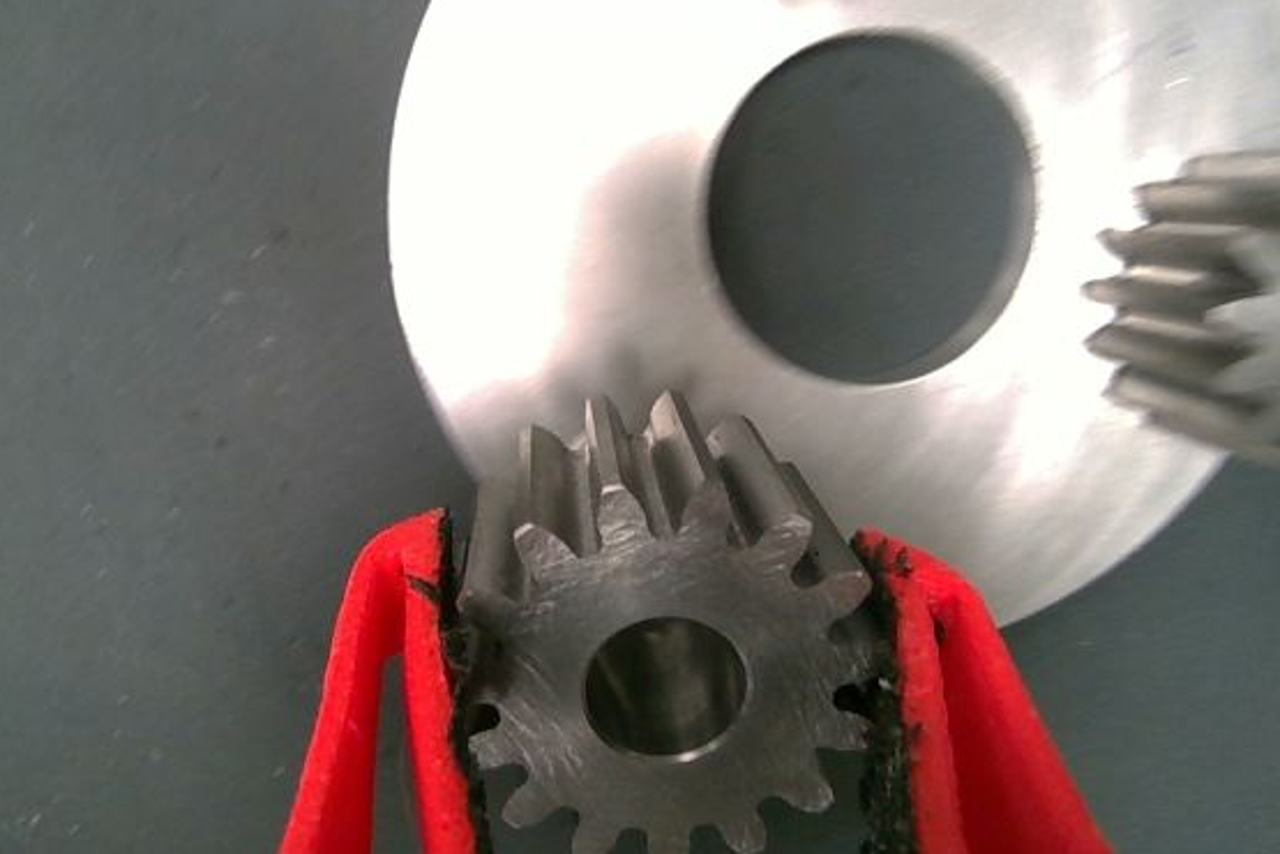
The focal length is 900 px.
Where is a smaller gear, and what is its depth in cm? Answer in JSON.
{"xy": [663, 682], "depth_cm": 8.5}
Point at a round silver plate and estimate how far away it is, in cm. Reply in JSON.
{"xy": [566, 231], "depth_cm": 13.0}
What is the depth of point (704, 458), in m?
0.084
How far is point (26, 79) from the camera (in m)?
0.128
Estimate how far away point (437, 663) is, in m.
0.074
